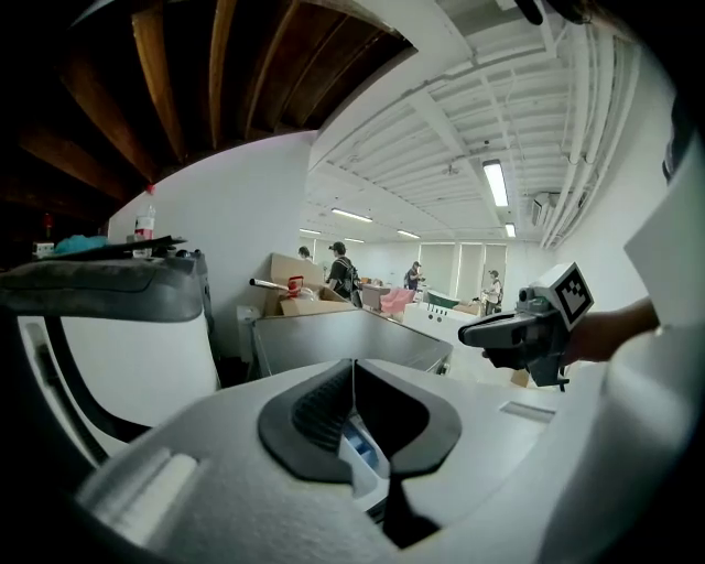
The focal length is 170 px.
Distance (the surface at (281,365), the surface at (473,241)): 22 feet.
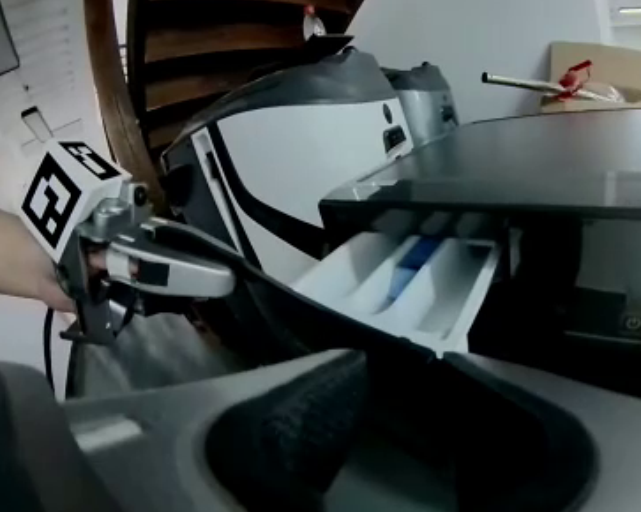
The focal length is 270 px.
Distance (the surface at (435,133), the surface at (332,6)): 4 feet.
